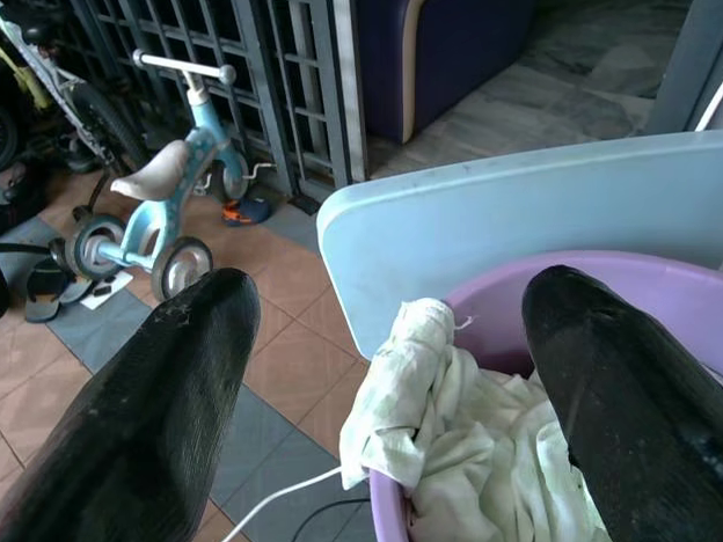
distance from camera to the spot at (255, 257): 121cm
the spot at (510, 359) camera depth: 40cm
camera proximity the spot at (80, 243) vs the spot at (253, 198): The spot at (80, 243)
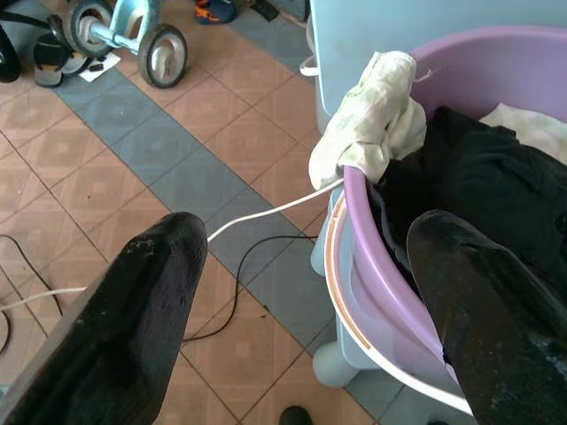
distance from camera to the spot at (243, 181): 98cm
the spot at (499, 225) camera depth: 29cm
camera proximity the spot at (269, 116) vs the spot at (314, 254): The spot at (314, 254)
